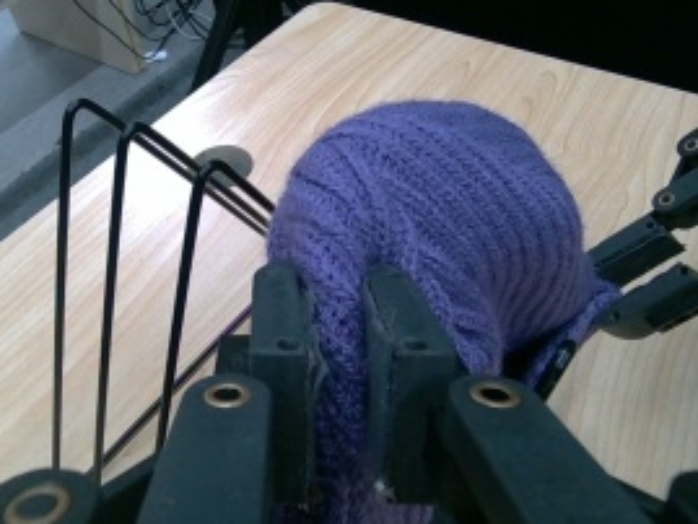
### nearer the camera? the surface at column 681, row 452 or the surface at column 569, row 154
the surface at column 681, row 452

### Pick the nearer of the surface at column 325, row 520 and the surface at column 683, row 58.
the surface at column 325, row 520

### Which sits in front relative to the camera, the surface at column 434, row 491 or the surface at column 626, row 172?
the surface at column 434, row 491

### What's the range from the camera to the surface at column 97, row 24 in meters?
1.449 m

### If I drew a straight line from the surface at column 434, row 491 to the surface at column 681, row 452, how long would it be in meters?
0.254 m

